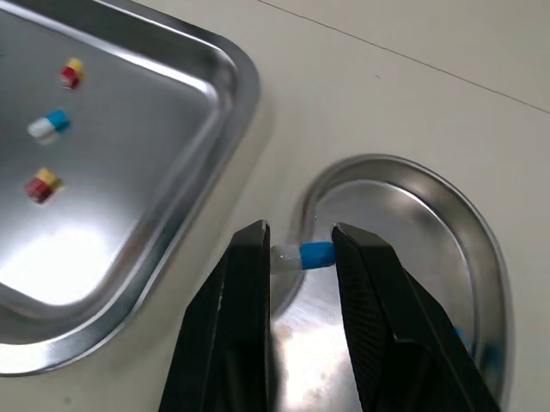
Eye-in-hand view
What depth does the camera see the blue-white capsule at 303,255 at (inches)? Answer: roughly 3.8 inches
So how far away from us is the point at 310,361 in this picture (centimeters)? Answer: roughly 15.6 centimeters
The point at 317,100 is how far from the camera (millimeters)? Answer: roughly 232 millimeters
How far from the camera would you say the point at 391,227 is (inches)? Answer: roughly 7.7 inches
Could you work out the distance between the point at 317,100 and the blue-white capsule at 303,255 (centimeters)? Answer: roughly 16.3 centimeters
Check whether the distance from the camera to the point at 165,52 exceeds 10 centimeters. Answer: yes
